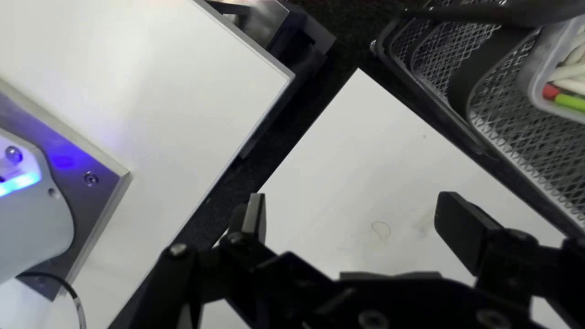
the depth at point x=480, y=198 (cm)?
27.1 cm
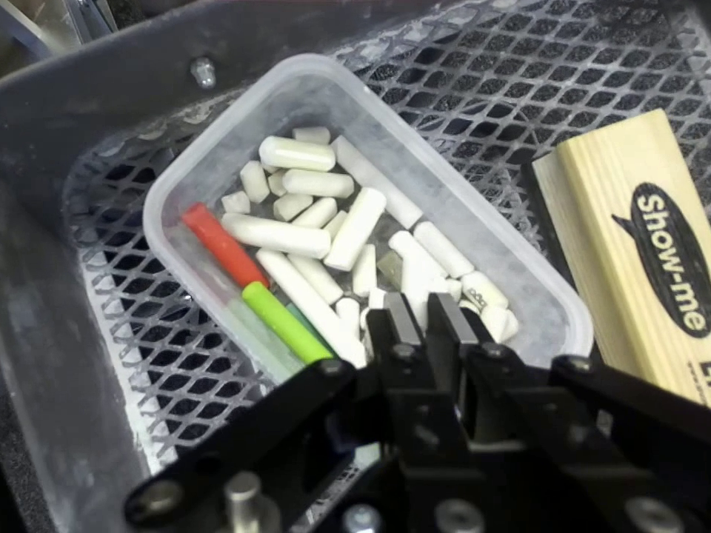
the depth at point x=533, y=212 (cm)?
21.8 cm
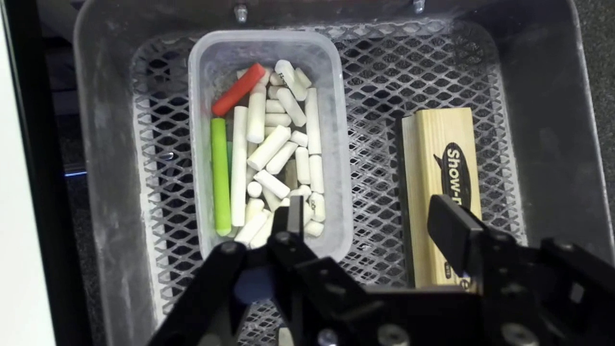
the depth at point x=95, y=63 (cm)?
17.6 cm
